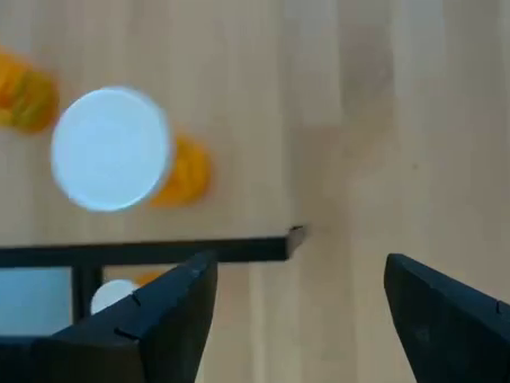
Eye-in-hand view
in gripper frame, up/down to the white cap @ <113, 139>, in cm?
Viewed through the wrist-mounted camera, the white cap @ <113, 139> is displaced vertically from the gripper's boresight by 3.2 cm up.
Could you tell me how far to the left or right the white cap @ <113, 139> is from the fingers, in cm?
To be in line with the white cap @ <113, 139>, the fingertips should slide 7.2 cm to the left.
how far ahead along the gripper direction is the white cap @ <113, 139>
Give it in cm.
In the gripper's forward direction, the gap from the tips to the white cap @ <113, 139> measures 4.6 cm.
